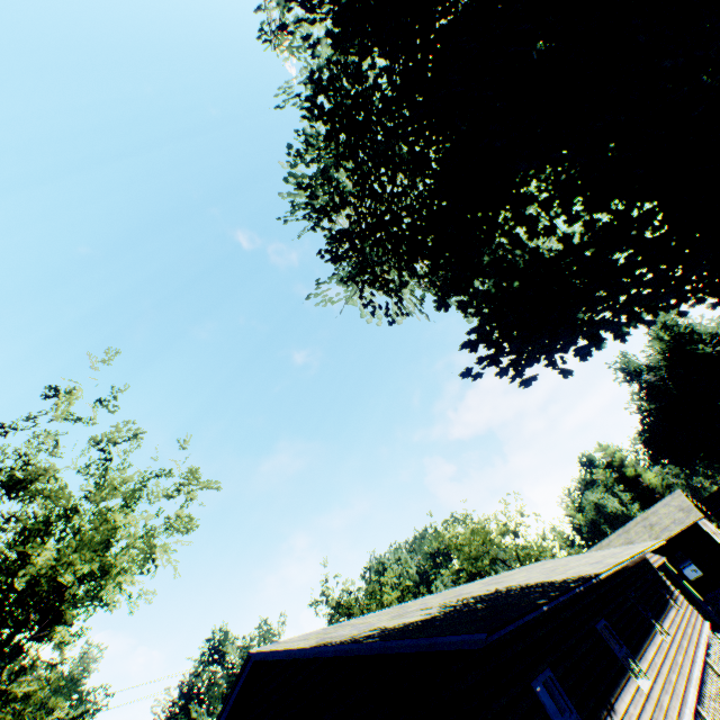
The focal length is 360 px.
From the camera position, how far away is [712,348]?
5881cm

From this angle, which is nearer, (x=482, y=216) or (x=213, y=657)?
(x=482, y=216)

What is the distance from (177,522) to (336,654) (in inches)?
549

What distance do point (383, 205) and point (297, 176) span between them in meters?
6.27

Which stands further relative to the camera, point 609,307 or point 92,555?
point 92,555

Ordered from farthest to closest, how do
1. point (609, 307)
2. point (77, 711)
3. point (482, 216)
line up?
point (77, 711), point (482, 216), point (609, 307)

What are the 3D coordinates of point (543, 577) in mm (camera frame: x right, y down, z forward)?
(6179, 7313, 12094)

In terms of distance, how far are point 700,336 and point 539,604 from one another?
250 feet

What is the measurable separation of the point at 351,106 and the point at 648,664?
21.4m

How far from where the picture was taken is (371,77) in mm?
16141

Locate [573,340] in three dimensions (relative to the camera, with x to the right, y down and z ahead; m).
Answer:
(4.63, -0.43, 7.82)

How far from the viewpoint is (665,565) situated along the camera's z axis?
22.3 metres

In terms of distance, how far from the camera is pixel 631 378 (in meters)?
70.1

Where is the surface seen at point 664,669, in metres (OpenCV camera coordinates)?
(9.41, 9.58, 11.13)

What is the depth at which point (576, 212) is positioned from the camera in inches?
332

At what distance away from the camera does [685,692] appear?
35.8 feet

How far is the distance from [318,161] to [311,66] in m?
5.91

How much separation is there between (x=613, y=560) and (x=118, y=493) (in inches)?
875

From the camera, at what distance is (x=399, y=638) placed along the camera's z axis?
6.50 meters

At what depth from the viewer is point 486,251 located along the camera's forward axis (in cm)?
1369

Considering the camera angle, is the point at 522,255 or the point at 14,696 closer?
the point at 522,255

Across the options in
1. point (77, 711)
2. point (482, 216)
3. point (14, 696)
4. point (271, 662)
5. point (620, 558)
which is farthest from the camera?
point (77, 711)

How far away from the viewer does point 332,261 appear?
15.0 m
